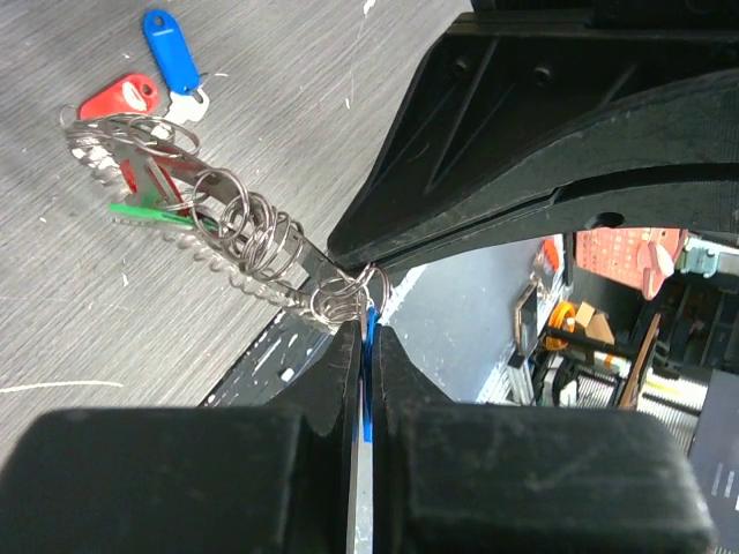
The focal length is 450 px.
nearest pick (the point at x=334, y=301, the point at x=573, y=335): point at x=334, y=301
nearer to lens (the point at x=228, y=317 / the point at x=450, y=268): point at x=228, y=317
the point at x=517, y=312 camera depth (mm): 812
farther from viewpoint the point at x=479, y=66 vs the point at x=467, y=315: point at x=467, y=315
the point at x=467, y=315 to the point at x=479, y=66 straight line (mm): 569
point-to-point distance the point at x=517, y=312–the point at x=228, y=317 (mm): 593
